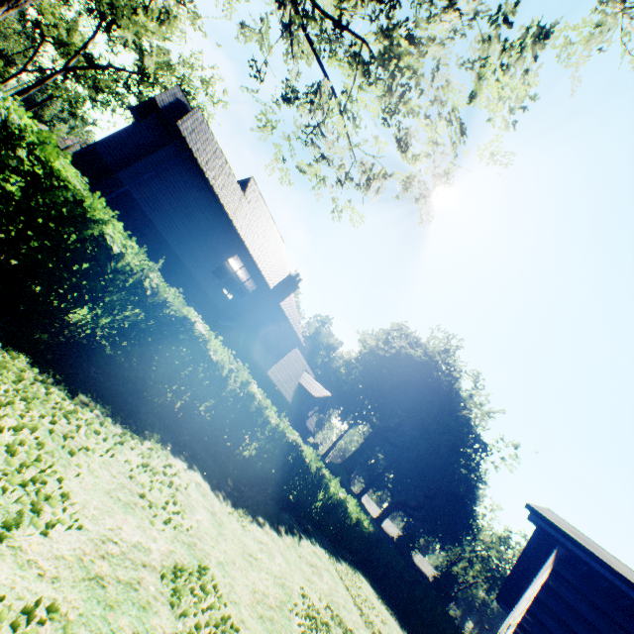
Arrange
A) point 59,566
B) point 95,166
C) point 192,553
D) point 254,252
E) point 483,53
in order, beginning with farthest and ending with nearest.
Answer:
point 254,252 > point 95,166 > point 483,53 > point 192,553 > point 59,566

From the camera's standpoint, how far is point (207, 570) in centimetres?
490

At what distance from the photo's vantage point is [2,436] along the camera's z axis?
3.51 meters

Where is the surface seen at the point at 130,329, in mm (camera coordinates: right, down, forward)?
(-4331, 287, 7352)

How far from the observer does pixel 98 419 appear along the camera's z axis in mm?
5555

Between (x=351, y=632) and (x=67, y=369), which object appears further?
(x=351, y=632)

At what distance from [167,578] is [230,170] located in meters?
19.5

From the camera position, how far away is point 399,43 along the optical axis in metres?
5.78

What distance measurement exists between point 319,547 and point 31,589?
551 inches

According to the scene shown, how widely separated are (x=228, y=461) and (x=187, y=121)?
15.4m

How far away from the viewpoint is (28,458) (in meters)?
3.58

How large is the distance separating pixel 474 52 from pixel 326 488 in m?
16.6

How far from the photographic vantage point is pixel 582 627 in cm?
450

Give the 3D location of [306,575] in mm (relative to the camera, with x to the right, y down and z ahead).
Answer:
(-337, 8370, 10281)

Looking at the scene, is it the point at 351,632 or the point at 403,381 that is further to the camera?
the point at 403,381

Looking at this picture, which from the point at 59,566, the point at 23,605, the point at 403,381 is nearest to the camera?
the point at 23,605

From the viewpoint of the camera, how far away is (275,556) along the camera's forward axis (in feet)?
28.8

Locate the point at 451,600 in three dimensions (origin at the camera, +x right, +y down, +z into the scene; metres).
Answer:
(19.90, 42.08, 47.00)

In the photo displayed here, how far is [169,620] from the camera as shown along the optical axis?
11.8ft

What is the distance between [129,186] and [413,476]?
201 ft

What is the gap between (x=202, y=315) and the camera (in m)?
19.0

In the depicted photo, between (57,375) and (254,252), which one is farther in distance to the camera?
(254,252)

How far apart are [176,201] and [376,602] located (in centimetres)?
2282
